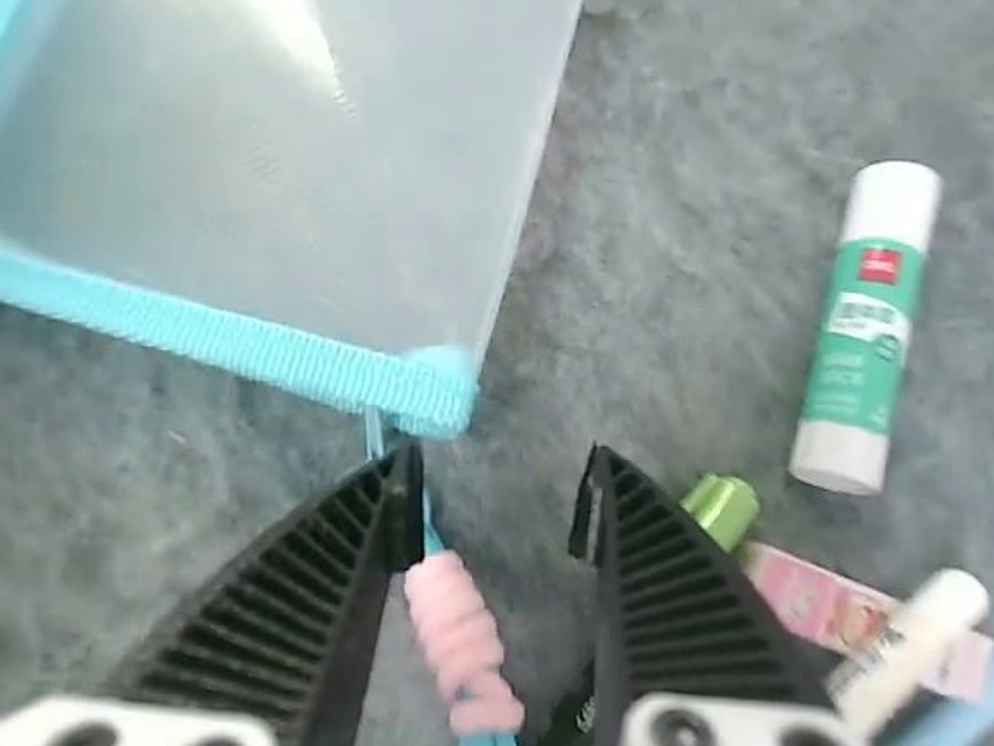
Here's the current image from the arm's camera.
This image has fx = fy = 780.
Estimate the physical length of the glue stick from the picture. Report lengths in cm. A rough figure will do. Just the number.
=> 8
